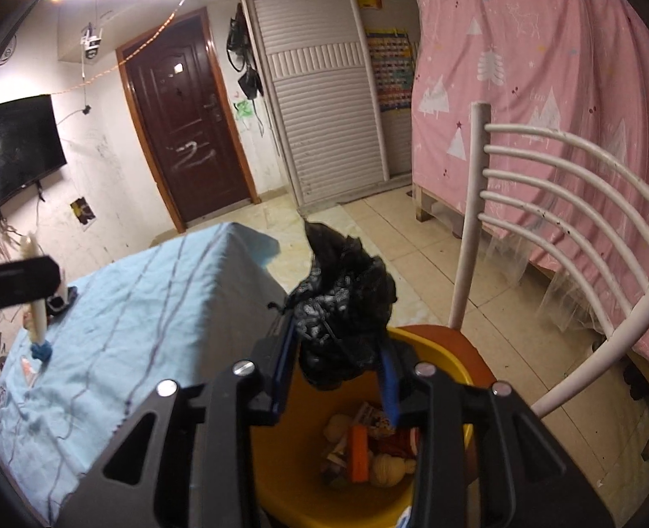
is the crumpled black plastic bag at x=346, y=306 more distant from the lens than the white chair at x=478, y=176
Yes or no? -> No
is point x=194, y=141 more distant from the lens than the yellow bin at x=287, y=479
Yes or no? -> Yes
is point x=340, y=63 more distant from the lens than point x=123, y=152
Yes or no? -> No
